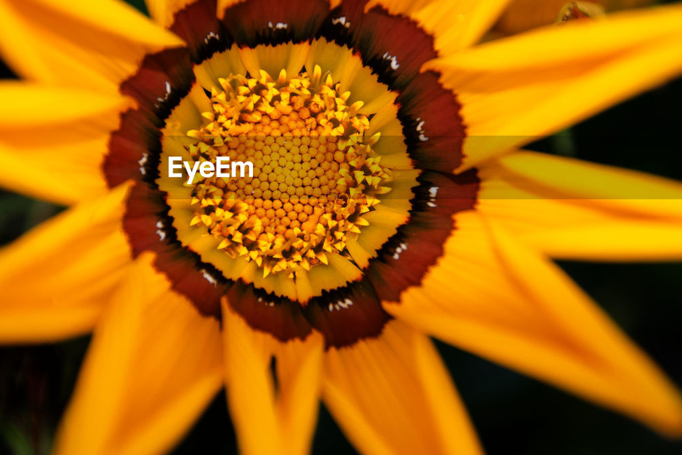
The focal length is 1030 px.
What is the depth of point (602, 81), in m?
0.09
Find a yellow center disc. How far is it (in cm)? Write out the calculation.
Location: (286, 169)
Endpoints: (279, 75), (293, 273)
Apparent size = sqrt((293 - 279)^2 + (273 - 75)^2) = 198 px
Actual size ≈ 2.0 cm
Distance from the camera = focal length * actual size / apparent size = 1030 * 2.0 / 198 = 10.4 cm
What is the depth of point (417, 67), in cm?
10.1
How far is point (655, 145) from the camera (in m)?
0.12
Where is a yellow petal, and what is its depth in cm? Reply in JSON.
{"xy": [537, 325], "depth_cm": 8.5}
